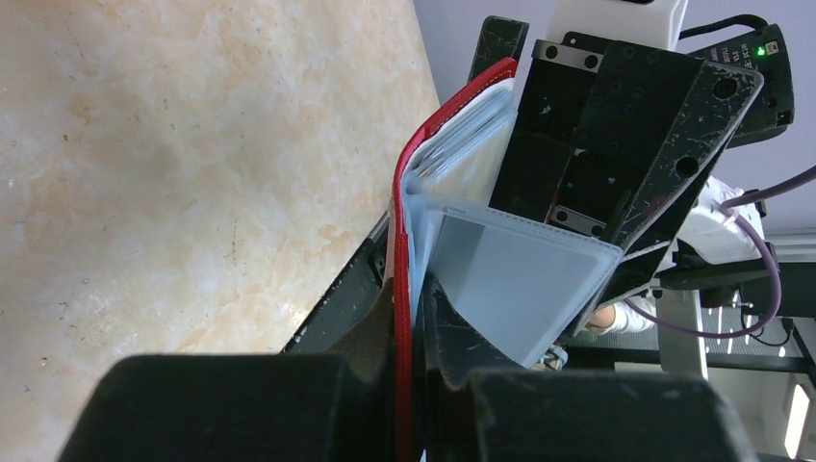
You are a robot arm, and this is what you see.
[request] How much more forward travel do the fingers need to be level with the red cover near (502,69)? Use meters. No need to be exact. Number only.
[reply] 0.06
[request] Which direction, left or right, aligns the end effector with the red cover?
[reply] right
